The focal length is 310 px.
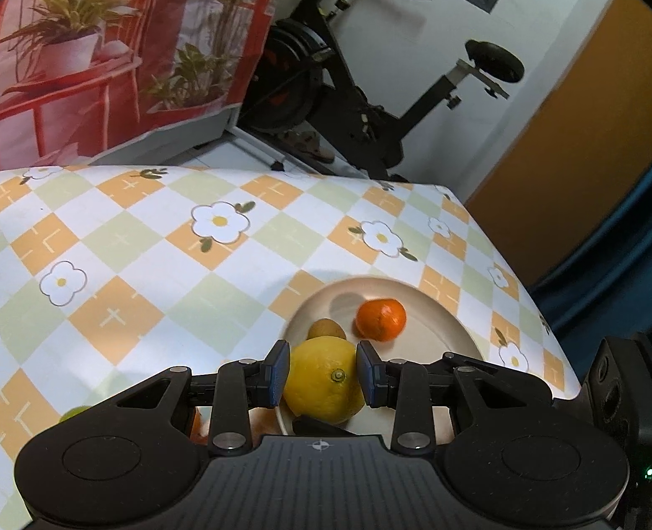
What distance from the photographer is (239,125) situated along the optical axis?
1.227m

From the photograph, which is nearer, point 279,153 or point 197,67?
point 197,67

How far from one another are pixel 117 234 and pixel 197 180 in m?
0.112

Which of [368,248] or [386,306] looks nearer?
[386,306]

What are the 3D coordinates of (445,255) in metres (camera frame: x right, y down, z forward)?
(0.155, -0.012, 0.388)

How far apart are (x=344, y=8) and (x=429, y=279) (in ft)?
3.400

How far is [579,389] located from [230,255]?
509 millimetres

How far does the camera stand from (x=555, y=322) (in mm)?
685

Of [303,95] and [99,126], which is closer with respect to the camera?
[99,126]

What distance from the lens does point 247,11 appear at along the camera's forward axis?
0.723 meters

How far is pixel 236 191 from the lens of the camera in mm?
318

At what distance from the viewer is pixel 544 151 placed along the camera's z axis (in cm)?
58.3

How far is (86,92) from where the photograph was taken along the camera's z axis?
478mm

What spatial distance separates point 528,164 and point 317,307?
2.273ft

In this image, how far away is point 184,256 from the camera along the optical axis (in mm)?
243

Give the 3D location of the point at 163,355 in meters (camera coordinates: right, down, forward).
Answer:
(-0.110, 0.061, 0.186)

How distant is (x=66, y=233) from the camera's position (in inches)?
8.03
